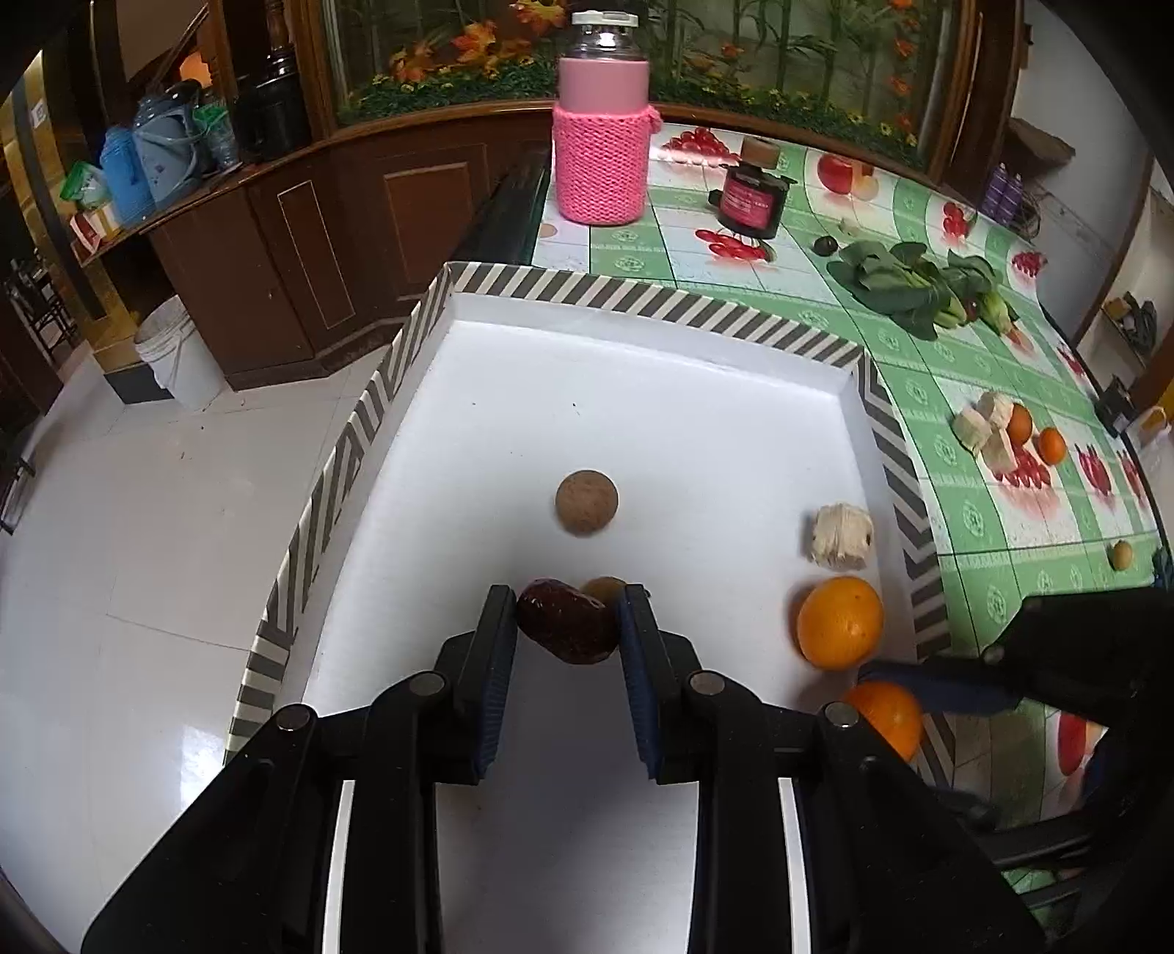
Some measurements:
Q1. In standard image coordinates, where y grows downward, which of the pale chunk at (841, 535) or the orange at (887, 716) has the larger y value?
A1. The orange

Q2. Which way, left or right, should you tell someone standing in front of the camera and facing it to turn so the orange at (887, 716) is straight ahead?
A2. Left

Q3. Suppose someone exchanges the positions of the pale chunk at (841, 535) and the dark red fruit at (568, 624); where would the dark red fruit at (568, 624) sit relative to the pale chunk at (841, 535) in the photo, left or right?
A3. Right

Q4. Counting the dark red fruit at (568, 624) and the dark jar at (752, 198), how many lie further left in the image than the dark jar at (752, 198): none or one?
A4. One

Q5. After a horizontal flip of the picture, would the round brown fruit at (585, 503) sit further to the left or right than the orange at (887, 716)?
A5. Right

